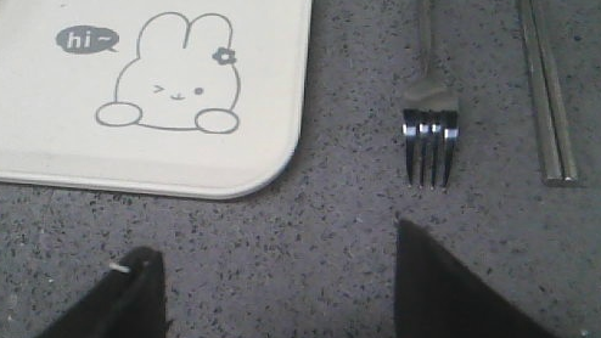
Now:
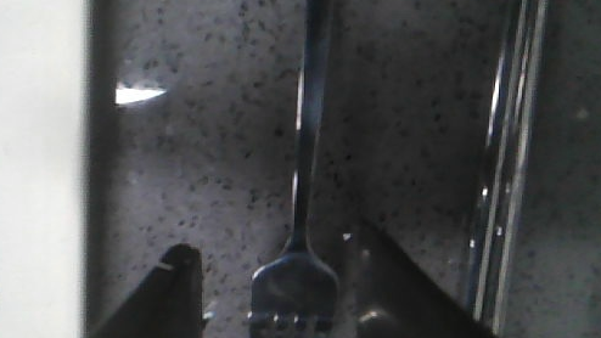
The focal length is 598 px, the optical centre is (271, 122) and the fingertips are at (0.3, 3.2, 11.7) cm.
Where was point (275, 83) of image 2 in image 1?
[402, 25]
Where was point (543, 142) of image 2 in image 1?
[559, 49]
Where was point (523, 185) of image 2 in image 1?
[555, 62]
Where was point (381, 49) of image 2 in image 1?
[457, 11]
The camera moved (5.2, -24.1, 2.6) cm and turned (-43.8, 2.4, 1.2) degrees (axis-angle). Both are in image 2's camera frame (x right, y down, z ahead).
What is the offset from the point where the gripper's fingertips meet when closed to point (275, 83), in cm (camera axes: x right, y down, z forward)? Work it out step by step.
Match in image 1: (402, 25)
Lens distortion: small
With the camera's turn undone = (402, 25) rotated by (43.8, -2.4, -1.2) degrees = (439, -671)
Shift in y = -671 - 83 = -754 px
Pixels from centre = -671 - 122 = -793 px
Depth = (focal length · move down - pixels from centre · move ahead) / shift = (598 · (-24.1) - (-793) · 2.6) / (-754) = (-14411.8 - (-2061.8)) / (-754) = -12350 / (-754) = 16.4 cm
Right of the camera = (x - centre x) · depth / focal length = (275 - 271) · 16.4 / 598 = 0.1 cm
Down from the camera = (y - centre y) · depth / focal length = (83 - 122) · 16.4 / 598 = -1.1 cm
Offset = (right, down, depth) - fingertips = (0.1, -1.1, 16.4) - (0.3, 3.2, 11.7) = (-0.2, -4.3, 4.7) cm
Is that point where the fingertips would close? no
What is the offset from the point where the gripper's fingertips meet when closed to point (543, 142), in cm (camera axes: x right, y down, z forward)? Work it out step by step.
Match in image 1: (559, 49)
Lens distortion: small
With the camera's turn undone = (559, 49) rotated by (43.8, -2.4, -1.2) degrees = (671, -609)
Shift in y = -609 - 142 = -751 px
Pixels from centre = -609 - 122 = -731 px
Depth = (focal length · move down - pixels from centre · move ahead) / shift = (598 · (-24.1) - (-731) · 2.6) / (-751) = (-14411.8 - (-1900.6)) / (-751) = -12511.2 / (-751) = 16.7 cm
Right of the camera = (x - centre x) · depth / focal length = (543 - 271) · 16.7 / 598 = 7.6 cm
Down from the camera = (y - centre y) · depth / focal length = (142 - 122) · 16.7 / 598 = 0.6 cm
Offset = (right, down, depth) - fingertips = (7.6, 0.6, 16.7) - (0.3, 3.2, 11.7) = (7.3, -2.6, 5.0) cm
Is that point where the fingertips would close? no
